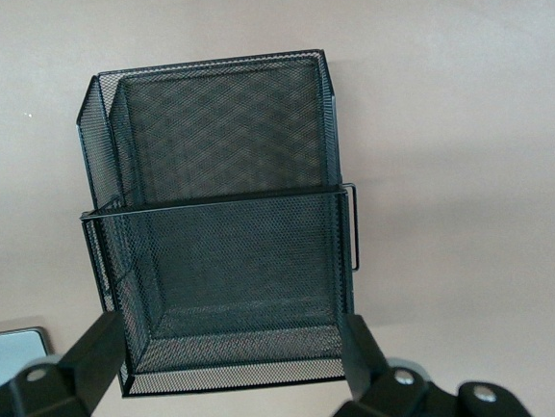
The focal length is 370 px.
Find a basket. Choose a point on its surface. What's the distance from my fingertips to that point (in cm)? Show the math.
Where the fingertips would meet: pixel (236, 323), depth ≈ 16.4 cm
Basket: pixel (216, 228), depth ≈ 49.9 cm
Ahead = object depth - fingertip depth = 49.9 - 16.4 = 33.5 cm
Right of the fingertips ≈ -4.8 cm
Down from the fingertips ≈ -0.5 cm
Straight-line distance = √(ahead² + right² + down²) = √(33.5² + (-4.8)² + (-0.5)²) = 33.8 cm
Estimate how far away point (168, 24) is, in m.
0.45
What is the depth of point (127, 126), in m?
0.46
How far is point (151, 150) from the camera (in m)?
0.48
